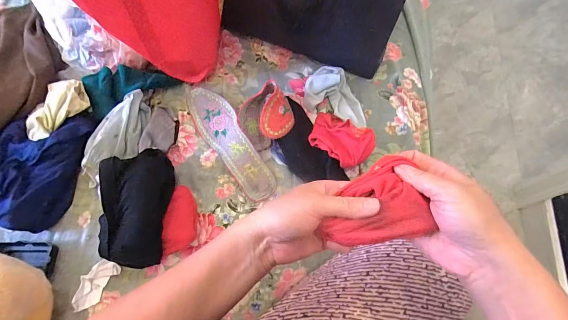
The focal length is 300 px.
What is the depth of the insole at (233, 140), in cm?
51.8
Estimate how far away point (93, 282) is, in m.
0.45
